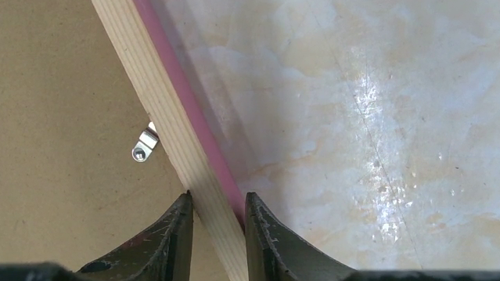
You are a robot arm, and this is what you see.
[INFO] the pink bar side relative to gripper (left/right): left
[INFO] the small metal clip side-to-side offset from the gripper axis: left: 0.034 m
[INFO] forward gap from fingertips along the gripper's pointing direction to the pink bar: 0.030 m
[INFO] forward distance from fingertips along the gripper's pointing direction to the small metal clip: 0.028 m
